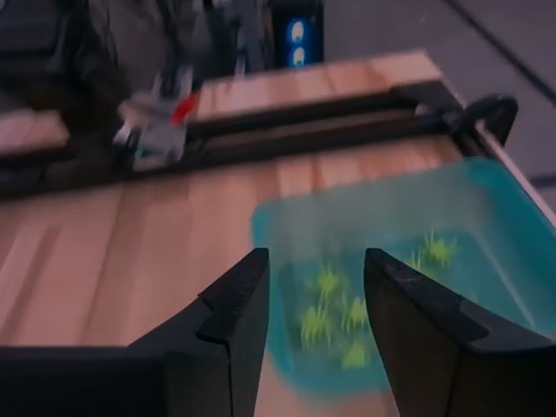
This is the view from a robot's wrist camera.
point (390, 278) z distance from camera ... 0.085 meters
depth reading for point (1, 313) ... 0.314 meters
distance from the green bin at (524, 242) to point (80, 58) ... 0.371 meters
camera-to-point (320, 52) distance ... 1.730 meters
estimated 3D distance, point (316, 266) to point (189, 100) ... 0.263 meters
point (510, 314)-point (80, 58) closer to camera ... Point (510, 314)
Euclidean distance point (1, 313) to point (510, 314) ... 0.394 meters
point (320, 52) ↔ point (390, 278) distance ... 1.812 meters
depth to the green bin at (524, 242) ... 0.258 meters
